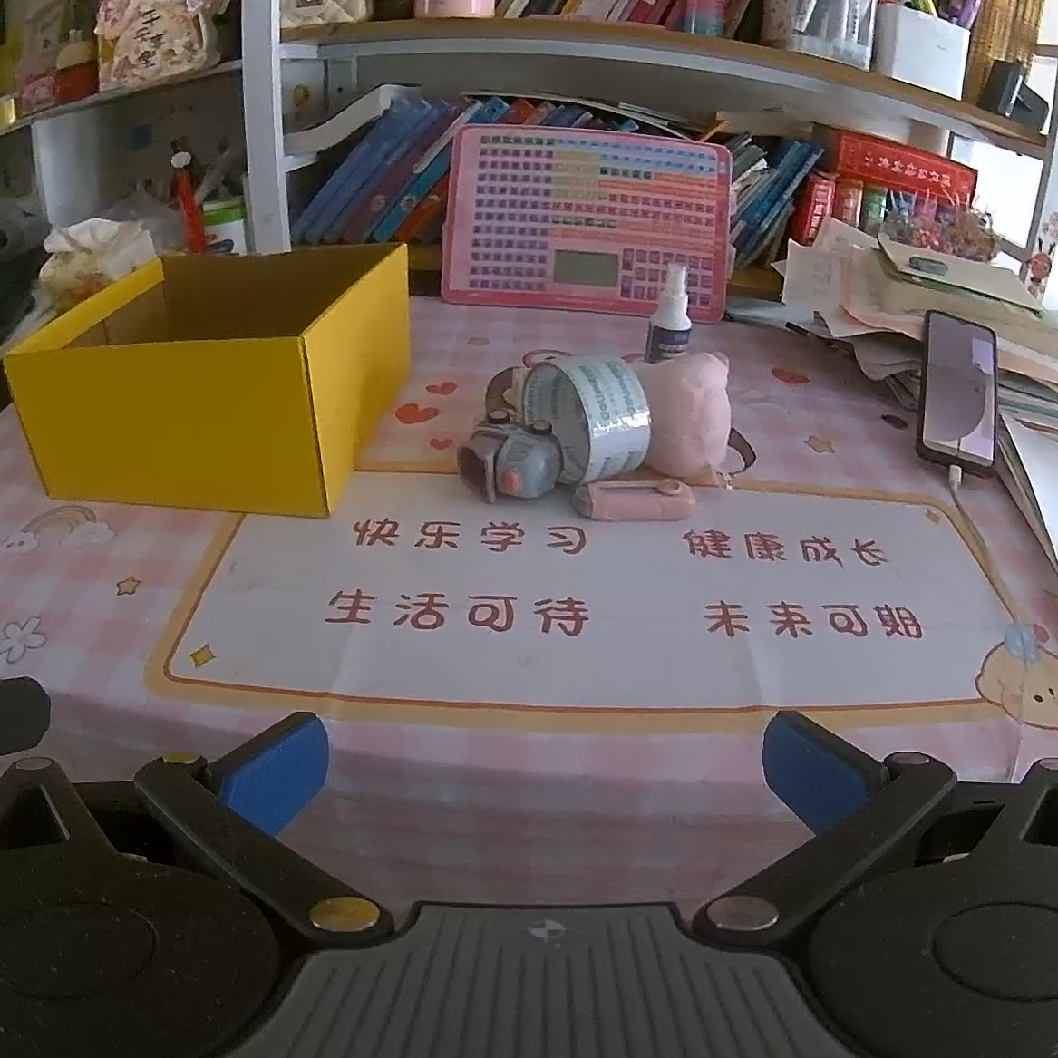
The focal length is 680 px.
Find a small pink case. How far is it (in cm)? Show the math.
Position in the image: (633, 501)
Opposite edges: (573, 502), (695, 500)
Span in pixels = √((695 - 573)² + (502 - 500)²) = 122 px
Real span ≈ 7.7 cm
Distance from the camera = focal length · real span / span in pixels = 680 · 7.7 / 122 = 42.9 cm
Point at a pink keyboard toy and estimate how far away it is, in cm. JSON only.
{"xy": [587, 211], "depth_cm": 67.9}
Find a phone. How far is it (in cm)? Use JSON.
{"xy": [959, 398], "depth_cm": 49.2}
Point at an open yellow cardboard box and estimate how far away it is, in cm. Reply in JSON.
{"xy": [201, 425], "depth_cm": 35.6}
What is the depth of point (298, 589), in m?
0.352
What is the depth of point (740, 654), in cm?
33.3
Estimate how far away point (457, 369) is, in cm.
57.6
